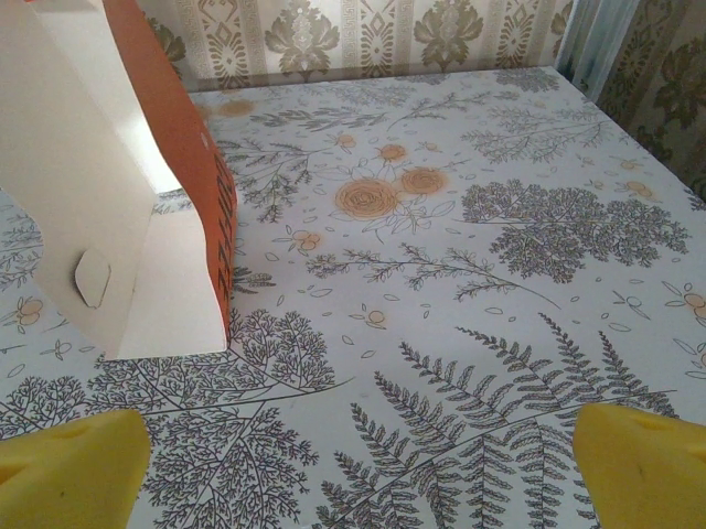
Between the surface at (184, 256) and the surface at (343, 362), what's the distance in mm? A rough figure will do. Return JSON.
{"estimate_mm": 113}
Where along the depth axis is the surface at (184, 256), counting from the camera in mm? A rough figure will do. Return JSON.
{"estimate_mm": 242}
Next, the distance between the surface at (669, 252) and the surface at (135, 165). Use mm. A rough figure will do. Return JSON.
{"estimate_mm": 317}
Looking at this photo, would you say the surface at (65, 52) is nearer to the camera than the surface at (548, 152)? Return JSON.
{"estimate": true}
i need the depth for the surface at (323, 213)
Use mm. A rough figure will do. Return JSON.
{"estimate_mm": 267}
